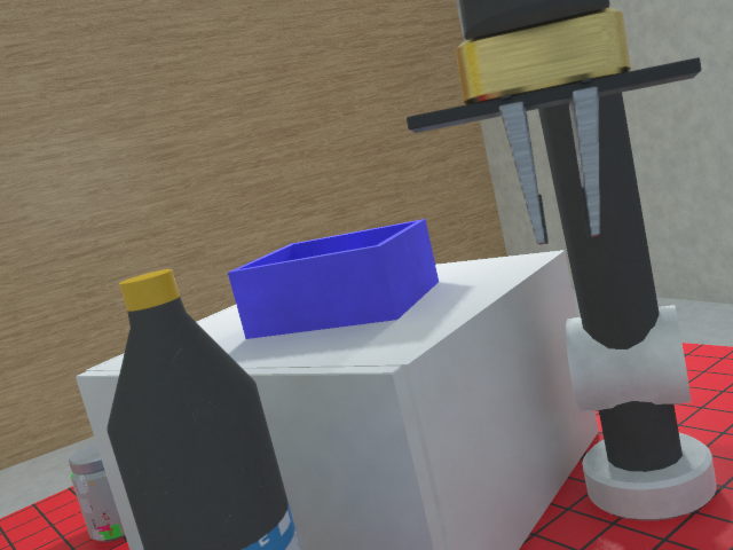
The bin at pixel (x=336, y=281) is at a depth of 25.3 inches.
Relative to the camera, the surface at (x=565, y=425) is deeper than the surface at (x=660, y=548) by 5.6 inches.
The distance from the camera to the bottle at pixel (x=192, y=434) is 15.3 inches.
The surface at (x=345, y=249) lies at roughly 30.3 inches from the camera.
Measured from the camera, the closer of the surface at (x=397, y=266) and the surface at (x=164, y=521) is the surface at (x=164, y=521).
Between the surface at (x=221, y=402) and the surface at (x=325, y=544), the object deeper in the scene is the surface at (x=325, y=544).
